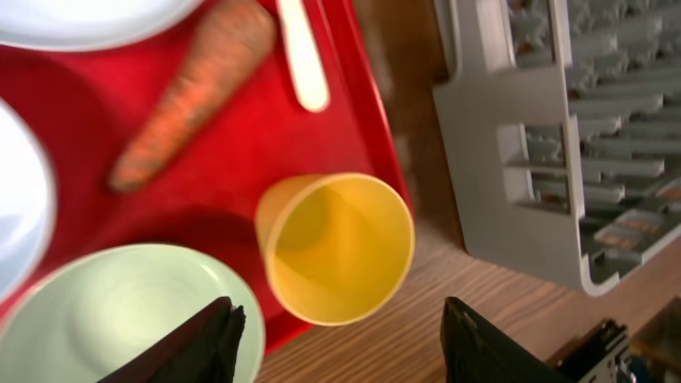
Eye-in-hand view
What is the depth value of the red tray at (83, 96) in millimeters? A rough figure will do. Answer: 181 millimeters
What is the depth value of the orange carrot at (232, 46) in millimeters? A rough figure will do. Answer: 178 millimeters
How far should the hand move laterally to line up with the orange carrot at (232, 46) in millimeters? A rough figure will do. Answer: left by 56 millimeters
Give the horizontal offset in the image from the fingertips to the red tray at (83, 96). Report lengths in millimeters. A rough figure will do. Answer: left by 136 millimeters
In the eye-in-hand camera, how far vertically is the red tray at (83, 96) from the gripper's approach line in millimeters? A rough figure will do. Answer: up by 38 millimeters
I'd like to know the vertical offset, gripper frame, from my fingers' line to the orange carrot at (232, 46). Report lengths in millimeters. A rough figure will do. Answer: up by 62 millimeters
